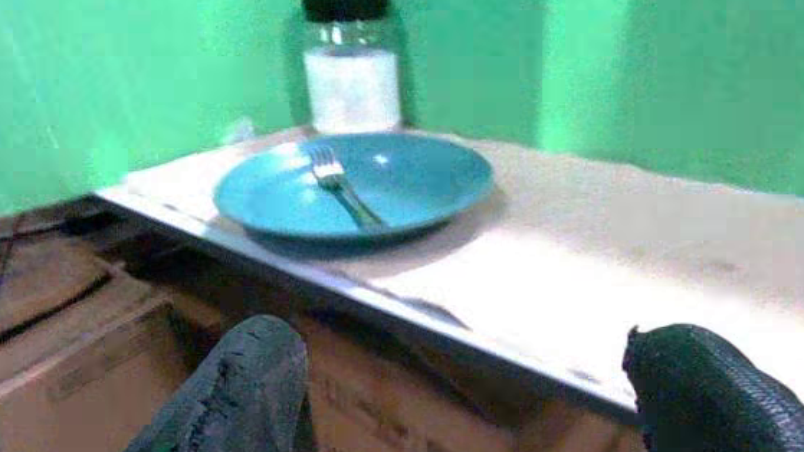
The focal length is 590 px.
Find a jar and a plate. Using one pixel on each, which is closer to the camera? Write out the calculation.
Jar: pixel (348, 49), depth ≈ 60.8 cm
Plate: pixel (419, 180), depth ≈ 50.7 cm
Compare the depths: 50.7 < 60.8
Answer: plate
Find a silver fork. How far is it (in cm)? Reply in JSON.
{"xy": [327, 166], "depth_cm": 53.2}
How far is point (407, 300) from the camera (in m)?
0.377
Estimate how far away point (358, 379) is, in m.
0.657
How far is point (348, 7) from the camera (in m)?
0.587
